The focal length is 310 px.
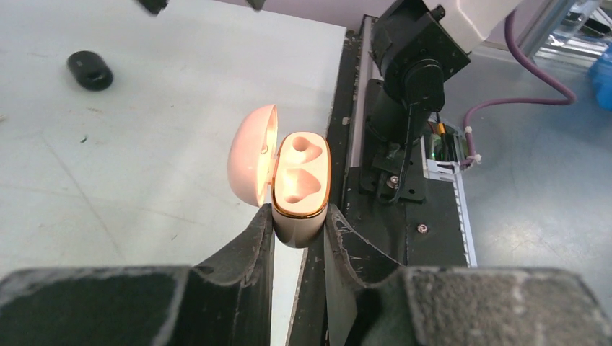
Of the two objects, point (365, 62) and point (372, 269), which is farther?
point (365, 62)

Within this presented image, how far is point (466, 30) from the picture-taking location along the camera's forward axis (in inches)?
9.58

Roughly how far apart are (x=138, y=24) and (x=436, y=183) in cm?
48.7

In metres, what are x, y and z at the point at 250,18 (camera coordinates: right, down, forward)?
(-0.099, -0.266, 0.528)

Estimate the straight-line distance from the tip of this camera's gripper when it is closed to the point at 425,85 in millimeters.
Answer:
186

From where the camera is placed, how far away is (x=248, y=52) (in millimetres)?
463

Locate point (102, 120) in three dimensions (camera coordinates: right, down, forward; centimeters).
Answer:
(-23.1, -5.9, 34.5)

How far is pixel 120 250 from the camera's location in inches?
10.22

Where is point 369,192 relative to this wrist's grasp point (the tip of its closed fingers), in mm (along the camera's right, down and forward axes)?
(65, 2, 171)

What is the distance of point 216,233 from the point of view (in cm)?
28.0

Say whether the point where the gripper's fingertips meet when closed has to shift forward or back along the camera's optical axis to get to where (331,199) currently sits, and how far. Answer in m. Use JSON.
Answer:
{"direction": "forward", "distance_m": 0.179}

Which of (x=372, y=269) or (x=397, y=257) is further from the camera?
(x=397, y=257)

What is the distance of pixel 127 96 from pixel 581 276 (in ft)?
1.719

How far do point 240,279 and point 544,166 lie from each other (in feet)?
1.473

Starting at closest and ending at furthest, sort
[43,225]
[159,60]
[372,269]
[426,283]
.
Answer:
[426,283] → [372,269] → [43,225] → [159,60]

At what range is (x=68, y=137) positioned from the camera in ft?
1.066

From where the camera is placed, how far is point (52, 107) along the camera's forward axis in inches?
13.67

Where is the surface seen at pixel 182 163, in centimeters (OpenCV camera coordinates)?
(-13.1, -1.1, 32.3)

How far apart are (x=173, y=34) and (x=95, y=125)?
205mm

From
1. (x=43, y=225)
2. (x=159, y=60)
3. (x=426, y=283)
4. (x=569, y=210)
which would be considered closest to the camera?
(x=426, y=283)

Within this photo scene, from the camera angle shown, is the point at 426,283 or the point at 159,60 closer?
the point at 426,283

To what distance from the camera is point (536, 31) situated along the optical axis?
1.803 ft

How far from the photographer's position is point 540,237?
1.042ft

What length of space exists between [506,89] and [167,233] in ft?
1.705

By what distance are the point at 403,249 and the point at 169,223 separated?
0.217m

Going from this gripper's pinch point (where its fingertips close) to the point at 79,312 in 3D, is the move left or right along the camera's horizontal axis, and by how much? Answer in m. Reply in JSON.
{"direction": "left", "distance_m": 0.021}

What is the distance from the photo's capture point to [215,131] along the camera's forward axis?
0.357 meters
